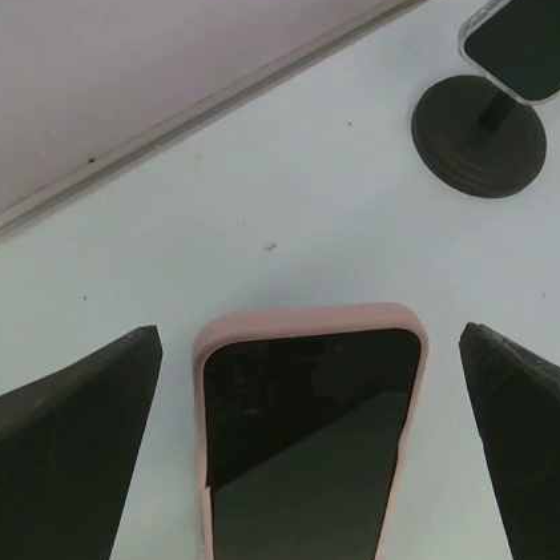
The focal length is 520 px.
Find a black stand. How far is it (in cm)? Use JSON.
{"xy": [480, 141], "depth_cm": 40.9}
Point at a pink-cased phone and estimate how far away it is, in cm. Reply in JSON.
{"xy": [250, 327], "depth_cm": 16.0}
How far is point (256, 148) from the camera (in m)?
0.39
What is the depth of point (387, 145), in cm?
41.2
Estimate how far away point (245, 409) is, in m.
0.18
